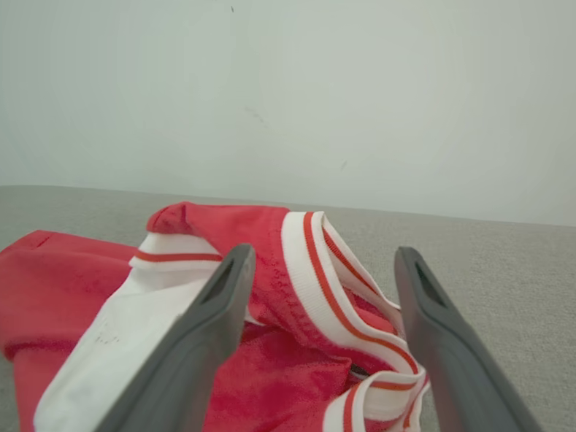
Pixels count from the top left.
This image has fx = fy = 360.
Input: Checking: how far is the point at (495, 312) from my camera right now in inches?
Output: 10.1 inches
Input: Please report the distance between the lens and the point at (496, 268). Measure in inches.
Output: 12.1 inches
Input: Q: distance between the point at (495, 312) and the point at (544, 61) in inches?
Output: 16.5 inches
Input: What's the straight distance from the point at (496, 268) over to the point at (507, 152) in inches?
Output: 12.5 inches
Input: What's the depth to the point at (350, 136) in inches?
Output: 23.6 inches
